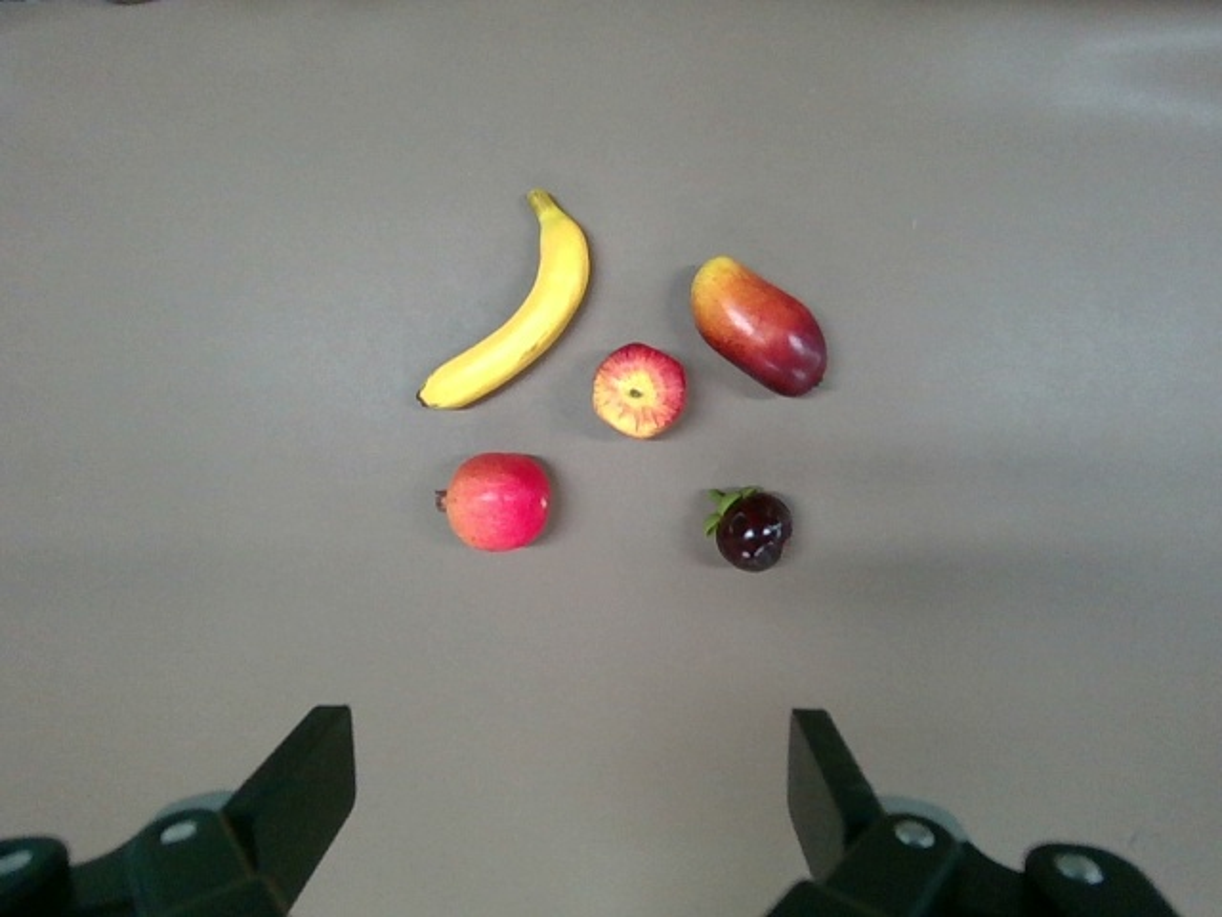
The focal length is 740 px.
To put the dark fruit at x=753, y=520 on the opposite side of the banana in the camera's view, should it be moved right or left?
Left

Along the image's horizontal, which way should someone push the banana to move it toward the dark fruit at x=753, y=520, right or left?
Right

